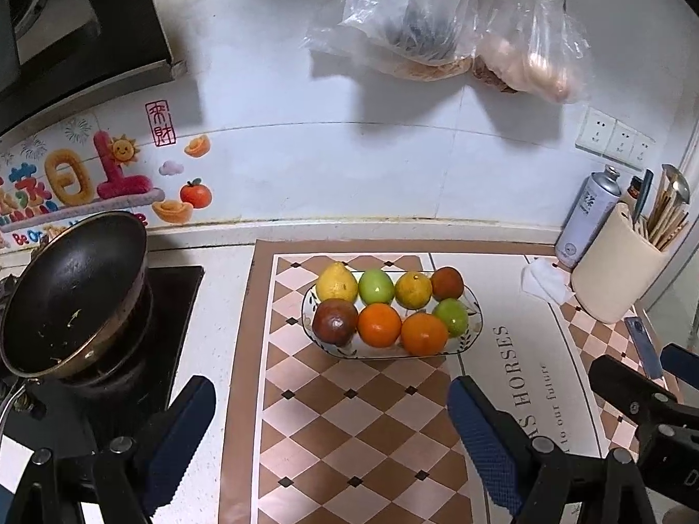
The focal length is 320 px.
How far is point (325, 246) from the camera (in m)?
0.592
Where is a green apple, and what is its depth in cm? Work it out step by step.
Pixel: (374, 285)
Opposite edges: (359, 286), (394, 286)
Size in pixels = 394 - 359 = 35 px
Real size ≈ 5.3 cm
Distance from the camera = focal length * real size / size in pixels = 320 * 5.3 / 35 = 48.5 cm
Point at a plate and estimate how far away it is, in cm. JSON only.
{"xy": [357, 350], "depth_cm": 43.9}
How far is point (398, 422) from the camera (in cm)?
38.1
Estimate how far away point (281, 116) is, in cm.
42.1
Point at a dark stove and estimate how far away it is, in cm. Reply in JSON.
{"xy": [75, 420], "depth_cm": 34.8}
